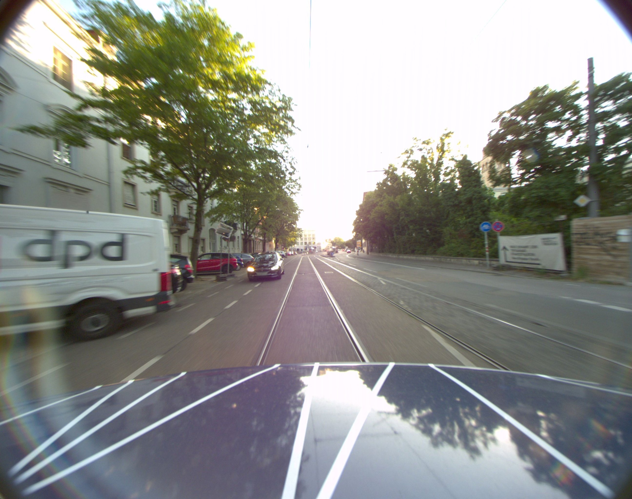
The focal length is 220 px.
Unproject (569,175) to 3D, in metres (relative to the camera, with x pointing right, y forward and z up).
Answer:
(13.21, 11.62, 4.01)

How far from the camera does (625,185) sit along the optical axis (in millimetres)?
10153

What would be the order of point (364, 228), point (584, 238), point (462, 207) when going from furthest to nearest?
point (364, 228), point (462, 207), point (584, 238)

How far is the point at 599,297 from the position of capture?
6.72 meters

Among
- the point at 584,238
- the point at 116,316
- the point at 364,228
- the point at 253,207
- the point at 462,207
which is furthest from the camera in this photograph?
the point at 364,228

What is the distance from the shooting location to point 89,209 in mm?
11736

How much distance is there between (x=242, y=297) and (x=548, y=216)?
16035mm

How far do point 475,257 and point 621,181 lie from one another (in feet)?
27.5

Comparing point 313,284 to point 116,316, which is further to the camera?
point 313,284

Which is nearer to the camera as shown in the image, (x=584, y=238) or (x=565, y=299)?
(x=565, y=299)

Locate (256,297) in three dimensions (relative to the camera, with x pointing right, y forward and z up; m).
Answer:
(-2.30, 8.40, -1.72)

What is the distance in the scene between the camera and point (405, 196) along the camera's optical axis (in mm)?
22029

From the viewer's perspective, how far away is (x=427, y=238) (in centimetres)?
2409

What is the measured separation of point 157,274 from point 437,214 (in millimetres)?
23319

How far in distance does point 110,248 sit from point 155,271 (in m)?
0.89

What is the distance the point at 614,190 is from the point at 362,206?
33283mm

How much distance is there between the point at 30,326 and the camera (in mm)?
3855

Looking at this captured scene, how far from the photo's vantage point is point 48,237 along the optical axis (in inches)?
159

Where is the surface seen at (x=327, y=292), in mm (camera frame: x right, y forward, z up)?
(387, 8534, -1580)

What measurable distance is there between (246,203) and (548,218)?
899 inches

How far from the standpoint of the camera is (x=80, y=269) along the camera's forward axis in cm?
425

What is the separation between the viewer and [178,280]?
290 inches

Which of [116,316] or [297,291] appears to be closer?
[116,316]
